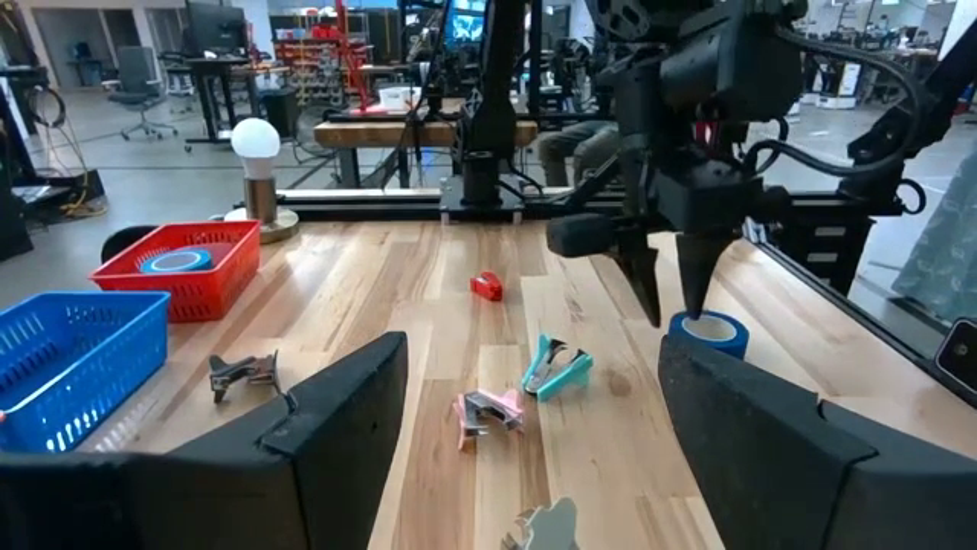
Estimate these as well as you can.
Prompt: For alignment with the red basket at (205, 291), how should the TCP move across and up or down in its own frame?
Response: 11.1 inches left; 4.4 inches down

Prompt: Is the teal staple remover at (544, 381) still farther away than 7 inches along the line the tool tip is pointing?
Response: yes

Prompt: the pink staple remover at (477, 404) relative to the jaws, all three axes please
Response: 0.8 inches left; 5.7 inches down; 7.9 inches forward

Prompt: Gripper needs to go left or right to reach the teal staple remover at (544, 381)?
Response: right

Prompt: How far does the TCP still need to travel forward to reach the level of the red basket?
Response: approximately 13.1 inches

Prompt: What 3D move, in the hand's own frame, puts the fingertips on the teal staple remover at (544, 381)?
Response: 1.2 inches right; 5.8 inches down; 9.3 inches forward

